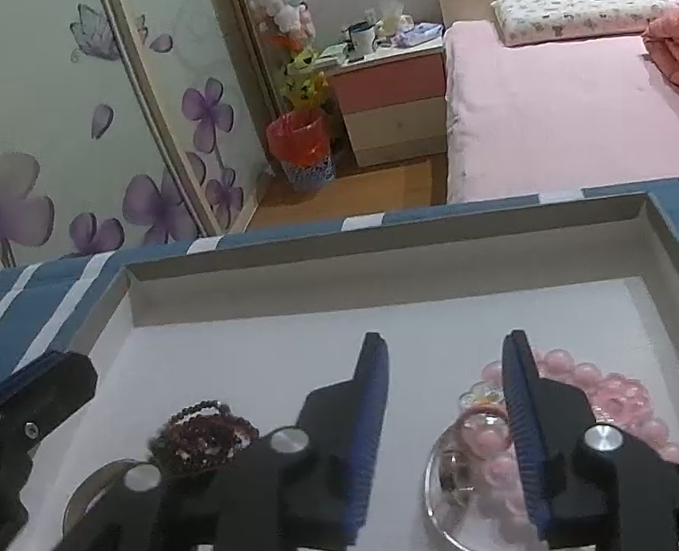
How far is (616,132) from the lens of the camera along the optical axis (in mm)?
892

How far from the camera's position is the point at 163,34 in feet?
4.965

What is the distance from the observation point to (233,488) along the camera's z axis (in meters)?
0.072

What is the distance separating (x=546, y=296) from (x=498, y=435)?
90 millimetres

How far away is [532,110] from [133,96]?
1197mm

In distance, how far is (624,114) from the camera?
36.97 inches

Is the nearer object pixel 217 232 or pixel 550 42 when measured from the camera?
pixel 550 42

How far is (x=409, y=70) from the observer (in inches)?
68.82

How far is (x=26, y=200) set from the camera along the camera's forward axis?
1.020 metres

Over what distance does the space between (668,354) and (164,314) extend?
0.959 ft

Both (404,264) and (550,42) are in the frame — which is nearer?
(404,264)

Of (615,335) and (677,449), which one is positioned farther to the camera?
(615,335)

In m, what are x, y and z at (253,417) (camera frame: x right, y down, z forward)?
(-0.044, 0.068, 0.231)

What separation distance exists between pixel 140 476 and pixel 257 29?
2.146 meters

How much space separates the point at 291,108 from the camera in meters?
2.142

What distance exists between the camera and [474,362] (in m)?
0.214

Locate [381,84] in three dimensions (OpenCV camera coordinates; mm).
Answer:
(146, -739, 1815)

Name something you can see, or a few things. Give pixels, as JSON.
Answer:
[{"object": "pink bracelet", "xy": [607, 393]}]
